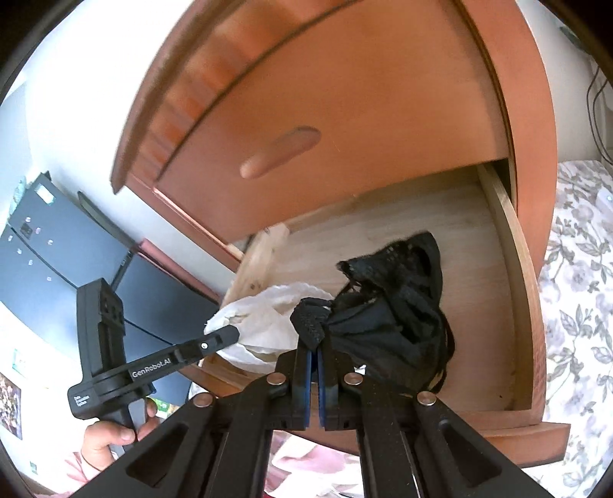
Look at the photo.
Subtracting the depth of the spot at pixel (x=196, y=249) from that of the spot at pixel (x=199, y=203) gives -97.2 centimeters.
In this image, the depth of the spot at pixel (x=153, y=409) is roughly 14.5 centimeters.
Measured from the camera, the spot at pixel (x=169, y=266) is 146.0 centimeters away.
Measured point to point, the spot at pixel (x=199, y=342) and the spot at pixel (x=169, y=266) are 156.8 centimeters apart.
